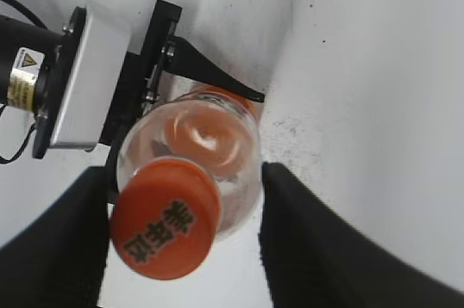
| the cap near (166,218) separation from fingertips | 8 millimetres. |
